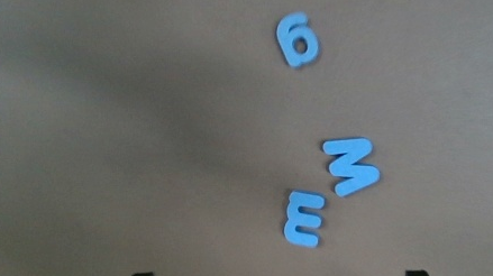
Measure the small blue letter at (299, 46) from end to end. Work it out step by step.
Physical size ≈ 3.4 cm
Edge pixels: (287, 16), (307, 63)
Size in pixels = √((307 - 287)² + (63 - 16)²) = 51 px
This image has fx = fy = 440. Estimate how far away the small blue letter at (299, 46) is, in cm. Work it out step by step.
Distance from the camera = focal length · physical size / size in pixels = 440 · 3.4 / 51 = 29.3 cm
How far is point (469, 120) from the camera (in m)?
0.289
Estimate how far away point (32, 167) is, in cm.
32.6
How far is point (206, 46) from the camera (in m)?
0.304
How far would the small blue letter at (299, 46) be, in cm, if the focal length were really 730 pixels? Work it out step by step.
Distance from the camera = focal length · physical size / size in pixels = 730 · 3.4 / 51 = 48.7 cm
